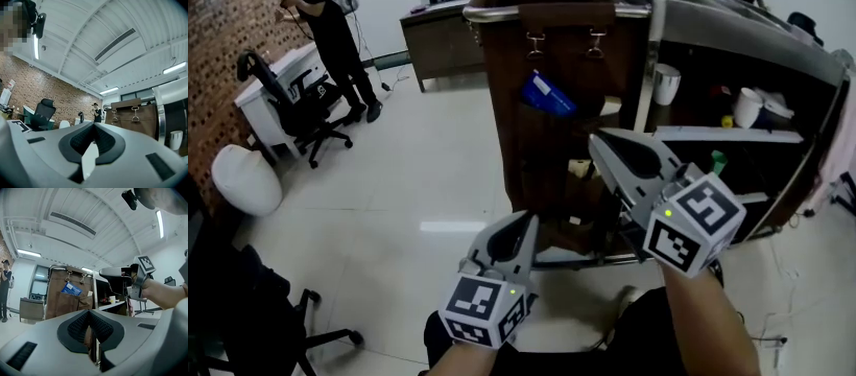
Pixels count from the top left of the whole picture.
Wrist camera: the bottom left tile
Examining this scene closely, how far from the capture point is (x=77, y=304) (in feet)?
0.901

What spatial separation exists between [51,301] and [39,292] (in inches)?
130.52

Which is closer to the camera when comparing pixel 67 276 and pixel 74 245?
pixel 67 276

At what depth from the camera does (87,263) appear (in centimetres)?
322.1

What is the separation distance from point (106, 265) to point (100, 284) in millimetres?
3192

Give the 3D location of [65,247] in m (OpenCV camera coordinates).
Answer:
(-1.179, -1.463, 1.971)

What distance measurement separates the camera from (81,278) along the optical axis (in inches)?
15.22

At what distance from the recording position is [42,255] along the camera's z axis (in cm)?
199.5

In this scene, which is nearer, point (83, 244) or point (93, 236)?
point (93, 236)

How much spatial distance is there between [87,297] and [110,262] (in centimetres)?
354.8

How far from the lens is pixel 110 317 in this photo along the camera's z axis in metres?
0.076

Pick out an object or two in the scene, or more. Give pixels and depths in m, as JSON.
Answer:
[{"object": "blue packet", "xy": [71, 289], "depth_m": 0.284}]

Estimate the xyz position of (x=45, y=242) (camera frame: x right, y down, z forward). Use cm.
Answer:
(-189.4, -158.1, 145.9)

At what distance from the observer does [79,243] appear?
1.655 meters

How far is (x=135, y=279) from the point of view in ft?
0.461

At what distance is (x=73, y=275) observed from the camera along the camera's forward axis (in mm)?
354

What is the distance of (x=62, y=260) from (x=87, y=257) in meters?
1.472

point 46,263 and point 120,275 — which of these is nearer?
point 120,275
